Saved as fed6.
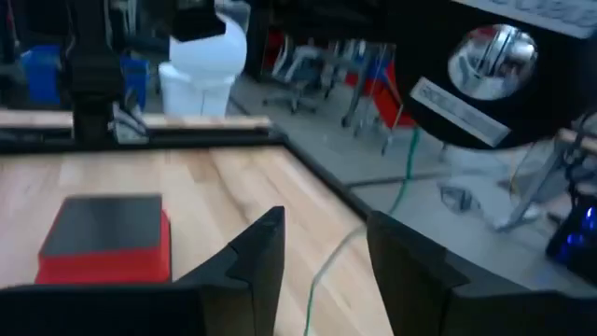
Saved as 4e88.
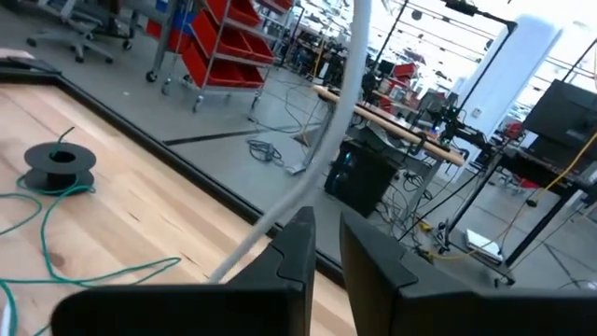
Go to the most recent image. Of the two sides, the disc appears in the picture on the left.
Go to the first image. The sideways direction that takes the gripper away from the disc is left.
